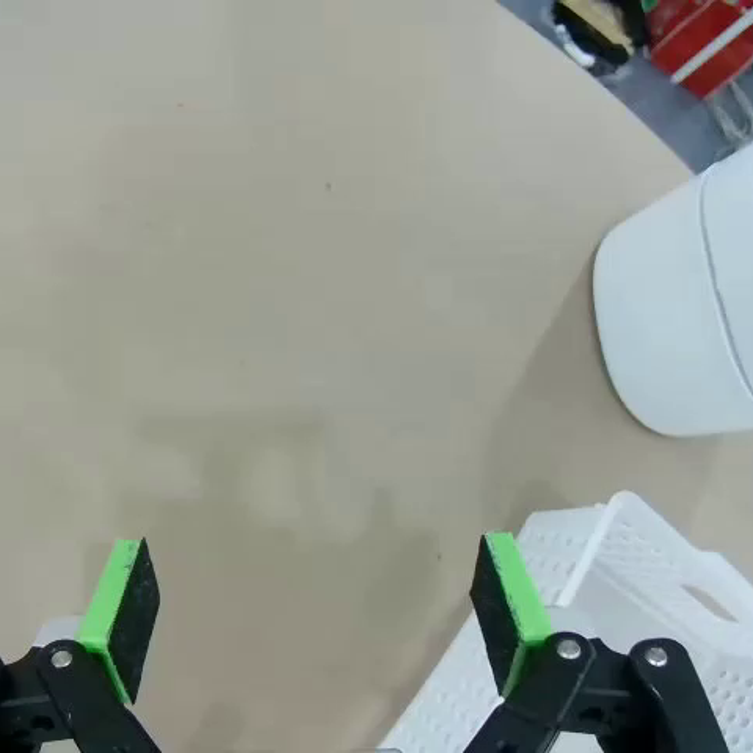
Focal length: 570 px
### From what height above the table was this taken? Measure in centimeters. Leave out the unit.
24.9

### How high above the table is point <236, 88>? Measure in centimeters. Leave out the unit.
0.0

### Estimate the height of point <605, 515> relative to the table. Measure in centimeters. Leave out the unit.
7.0

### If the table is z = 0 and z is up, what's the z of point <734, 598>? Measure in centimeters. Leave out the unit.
6.9

